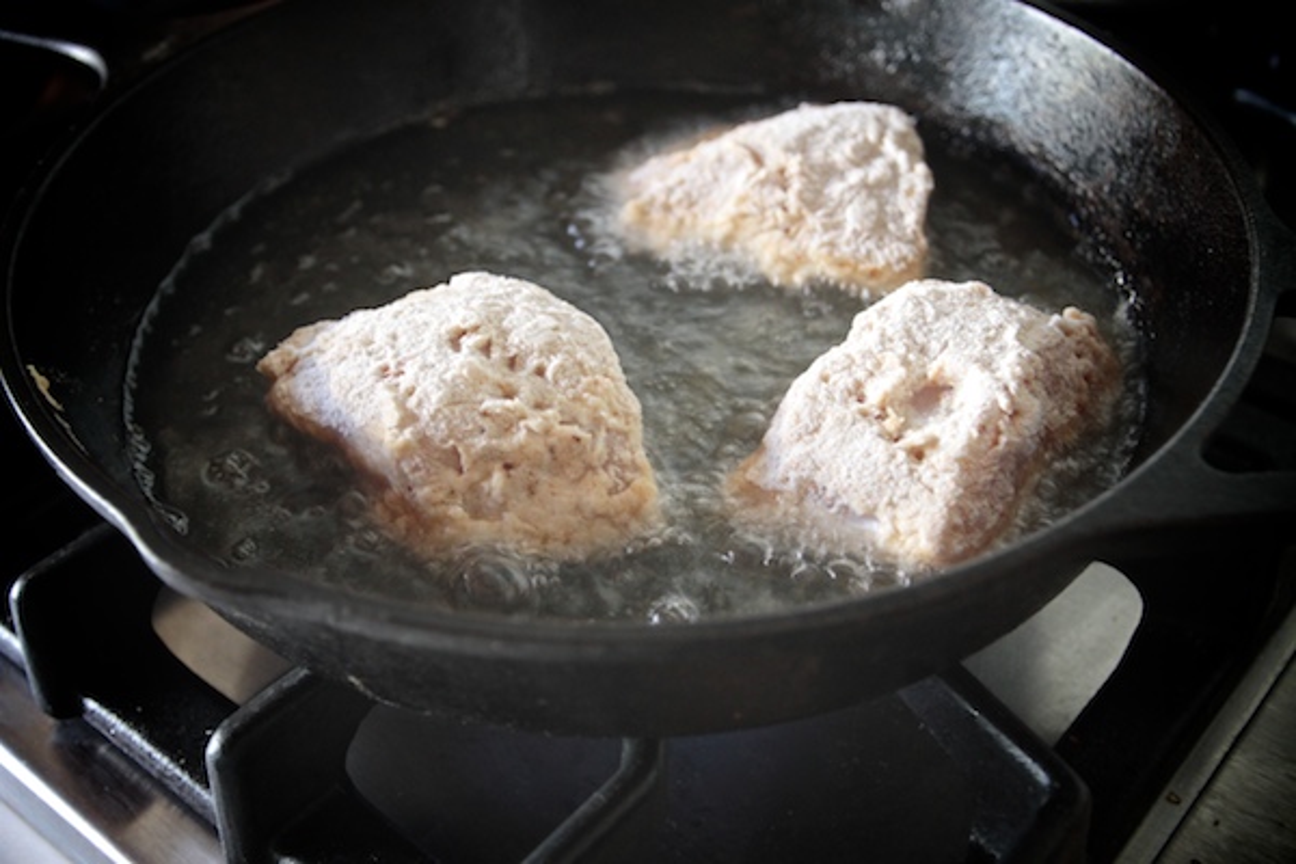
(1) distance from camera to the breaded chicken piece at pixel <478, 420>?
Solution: 48.2 centimetres
